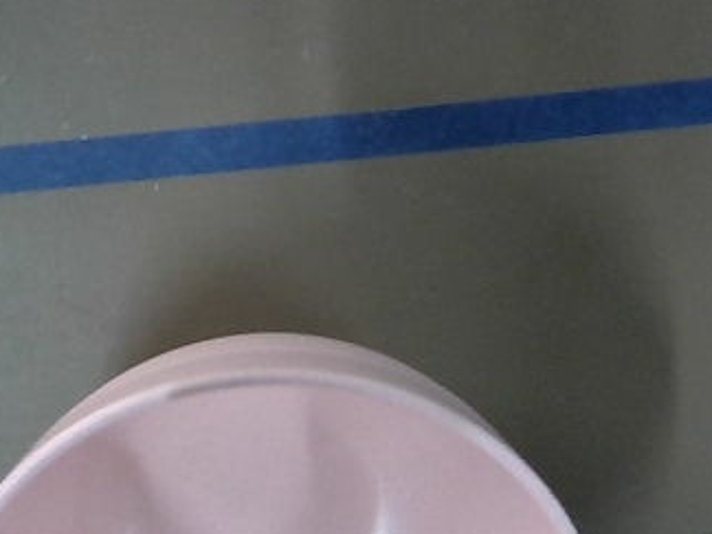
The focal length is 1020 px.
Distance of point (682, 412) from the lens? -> 239 millimeters
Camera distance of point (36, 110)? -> 202 millimeters
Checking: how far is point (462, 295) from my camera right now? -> 224 millimeters
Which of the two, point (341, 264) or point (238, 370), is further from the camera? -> Point (341, 264)
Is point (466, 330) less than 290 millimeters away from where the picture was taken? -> Yes
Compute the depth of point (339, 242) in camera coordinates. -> 217 millimeters
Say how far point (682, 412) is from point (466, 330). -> 54 millimeters
